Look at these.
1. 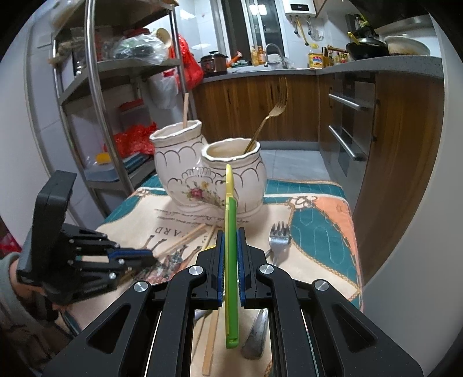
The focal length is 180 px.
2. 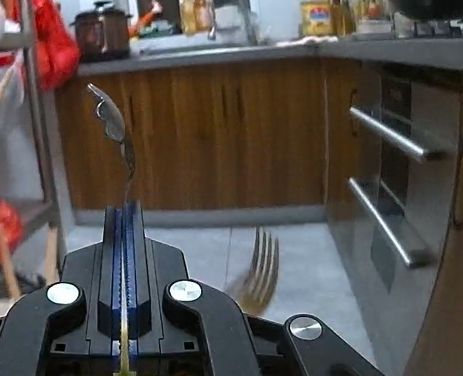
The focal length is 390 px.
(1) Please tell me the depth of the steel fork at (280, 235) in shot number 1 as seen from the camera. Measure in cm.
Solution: The steel fork at (280, 235) in shot number 1 sits about 21.0cm away.
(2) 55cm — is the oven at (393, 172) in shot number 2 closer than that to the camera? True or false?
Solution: False
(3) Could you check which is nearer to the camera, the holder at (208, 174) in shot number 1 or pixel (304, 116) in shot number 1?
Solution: Should be the holder at (208, 174) in shot number 1.
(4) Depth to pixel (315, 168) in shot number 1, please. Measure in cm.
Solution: I'd say 132.1cm.
